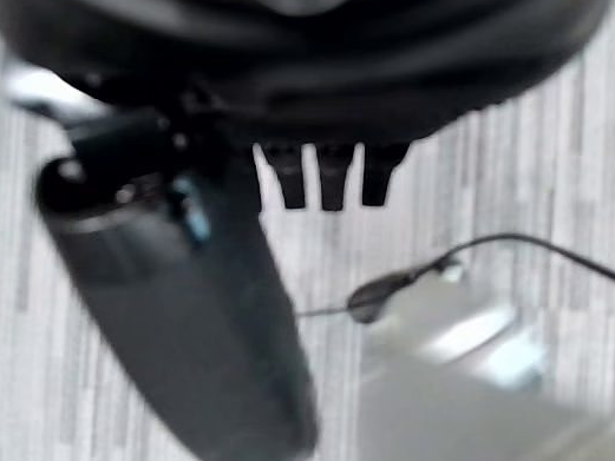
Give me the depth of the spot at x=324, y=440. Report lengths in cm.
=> about 61 cm
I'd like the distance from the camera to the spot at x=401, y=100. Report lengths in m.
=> about 0.06 m
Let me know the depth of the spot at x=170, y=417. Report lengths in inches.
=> about 3 in
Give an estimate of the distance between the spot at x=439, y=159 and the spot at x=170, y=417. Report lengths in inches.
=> about 23 in
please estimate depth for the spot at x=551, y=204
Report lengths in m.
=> about 0.57 m
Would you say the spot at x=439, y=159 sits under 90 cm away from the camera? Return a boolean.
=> true
